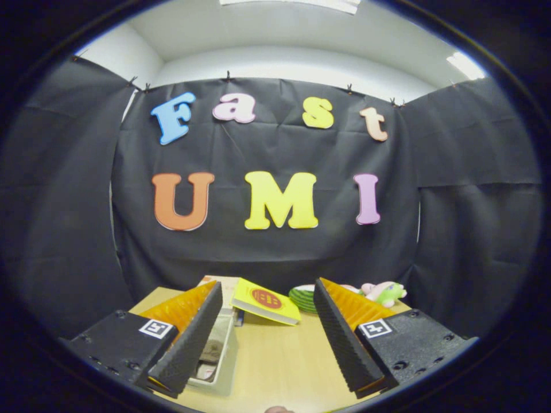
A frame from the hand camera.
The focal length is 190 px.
Measured in 3D, the distance from the surface at column 364, row 210 to the surface at column 406, row 122 is 86.5 cm.
The camera is separated from the surface at column 120, row 188 by 75.0 cm.
The surface at column 364, row 210 sits 90.2 cm from the camera.
From the lens, the surface at column 189, row 189 is about 85.1 cm away.
The camera is separated from the surface at column 309, row 168 by 91.3 cm.
From where the picture was taken, the surface at column 194, row 195 is about 84.4 cm away.
For the surface at column 406, row 122 versus the surface at column 139, row 206, closer to the camera is the surface at column 139, row 206.
distance from the surface at column 194, row 195 to the surface at column 309, row 168 is roughly 59.3 cm
